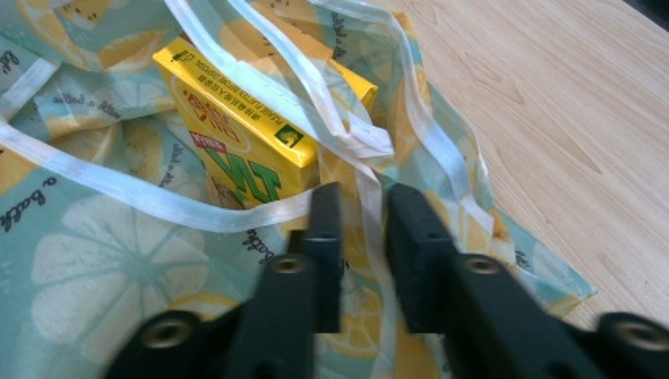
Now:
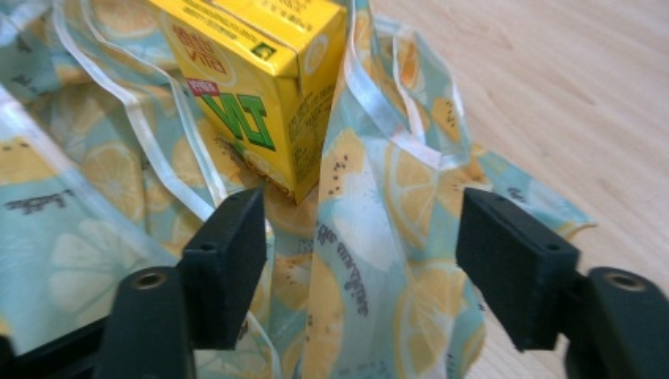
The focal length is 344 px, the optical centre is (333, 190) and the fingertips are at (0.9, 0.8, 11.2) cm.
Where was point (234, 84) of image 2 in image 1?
[247, 152]
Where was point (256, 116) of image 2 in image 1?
[267, 183]
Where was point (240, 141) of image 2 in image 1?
[242, 192]
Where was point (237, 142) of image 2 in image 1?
[238, 192]
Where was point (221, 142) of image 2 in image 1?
[218, 185]
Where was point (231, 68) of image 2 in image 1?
[246, 141]
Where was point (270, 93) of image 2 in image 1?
[292, 177]
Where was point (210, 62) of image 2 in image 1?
[222, 128]
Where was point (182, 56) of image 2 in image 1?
[188, 113]
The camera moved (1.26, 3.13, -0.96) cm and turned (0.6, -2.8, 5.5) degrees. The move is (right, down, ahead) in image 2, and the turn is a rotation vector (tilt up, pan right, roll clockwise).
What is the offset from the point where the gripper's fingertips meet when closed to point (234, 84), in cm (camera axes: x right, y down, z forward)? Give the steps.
Same point in image 1: (247, 152)
Lens distortion: small
With the camera's turn undone = (247, 152) rotated by (-0.6, 2.8, -5.5) degrees = (262, 164)
Parallax in y = 164 - 84 = 80 px
Pixels from centre = 164 - 190 = -26 px
Depth = (focal length * move down - pixels from centre * move ahead) / parallax = (344 * 3.13 - (-26) * (-0.96)) / 80 = (1076.72 - 24.96) / 80 = 1051.76 / 80 = 13.1 cm
Right of the camera = (x - centre x) * depth / focal length = (234 - 333) * 13.1 / 344 = -3.8 cm
Down from the camera = (y - centre y) * depth / focal length = (84 - 190) * 13.1 / 344 = -4.0 cm
From the fingertips = (right, down, depth) - fingertips = (-3.8, -4.0, 13.1) - (0.9, 0.8, 11.2) = (-4.7, -4.8, 1.9) cm
Between the fingers? no
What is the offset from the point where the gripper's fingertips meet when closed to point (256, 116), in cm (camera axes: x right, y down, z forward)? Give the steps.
Same point in image 1: (267, 183)
Lens distortion: small
With the camera's turn undone = (267, 183) rotated by (-0.6, 2.8, -5.5) degrees = (284, 192)
Parallax in y = 192 - 116 = 76 px
Pixels from centre = 192 - 190 = 2 px
Depth = (focal length * move down - pixels from centre * move ahead) / parallax = (344 * 3.13 - 2 * (-0.96)) / 76 = (1076.72 - (-1.92)) / 76 = 1078.64 / 76 = 14.2 cm
Right of the camera = (x - centre x) * depth / focal length = (256 - 333) * 14.2 / 344 = -3.2 cm
Down from the camera = (y - centre y) * depth / focal length = (116 - 190) * 14.2 / 344 = -3.1 cm
From the fingertips = (right, down, depth) - fingertips = (-3.2, -3.1, 14.2) - (0.9, 0.8, 11.2) = (-4.1, -3.9, 3.0) cm
Between the fingers? no
